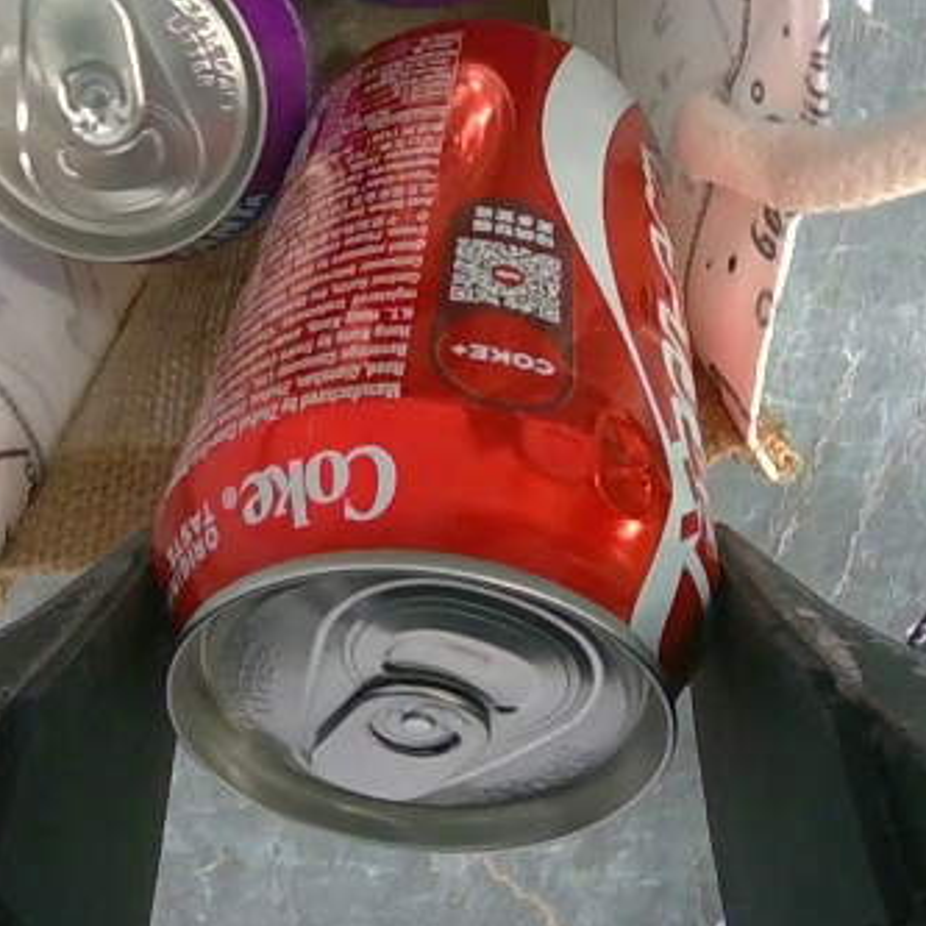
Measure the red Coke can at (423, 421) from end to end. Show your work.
True span ≈ 11.0 cm
Endpoints: (390, 40), (462, 849)
Span in the image = √((462 − 390)² + (849 − 40)²) = 812 px
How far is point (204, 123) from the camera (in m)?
0.171
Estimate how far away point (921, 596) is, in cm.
37.1
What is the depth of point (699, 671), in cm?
12.8
